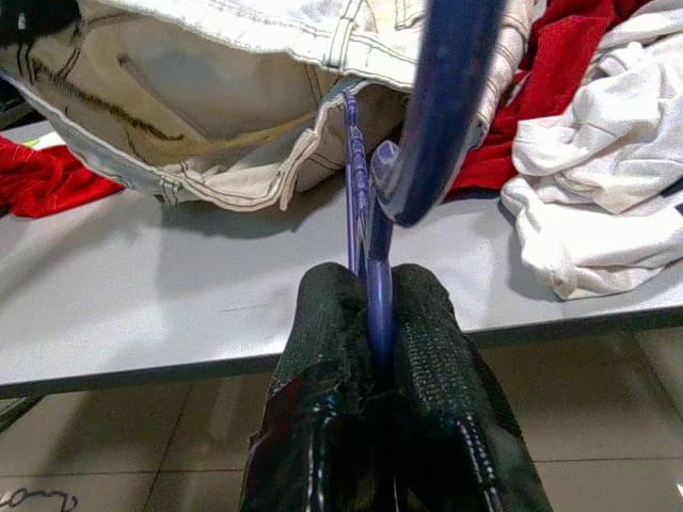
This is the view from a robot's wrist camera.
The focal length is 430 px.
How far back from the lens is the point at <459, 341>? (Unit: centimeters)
It's about 6.6cm away.

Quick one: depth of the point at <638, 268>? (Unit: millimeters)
Its depth is about 201mm.

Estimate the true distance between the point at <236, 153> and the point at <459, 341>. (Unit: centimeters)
Around 36.4cm.

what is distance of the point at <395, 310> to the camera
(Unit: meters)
Approximately 0.075m.

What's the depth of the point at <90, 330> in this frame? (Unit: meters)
Roughly 0.299m.

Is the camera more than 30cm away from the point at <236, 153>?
Yes

